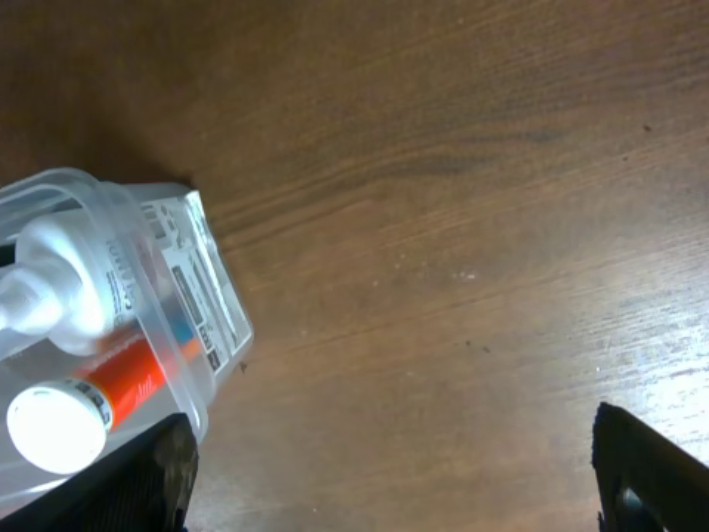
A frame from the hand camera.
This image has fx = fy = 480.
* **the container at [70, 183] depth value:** 19.0 cm
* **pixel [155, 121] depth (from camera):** 28.5 cm
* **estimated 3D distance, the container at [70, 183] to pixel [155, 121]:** 10.8 cm
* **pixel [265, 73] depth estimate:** 26.7 cm
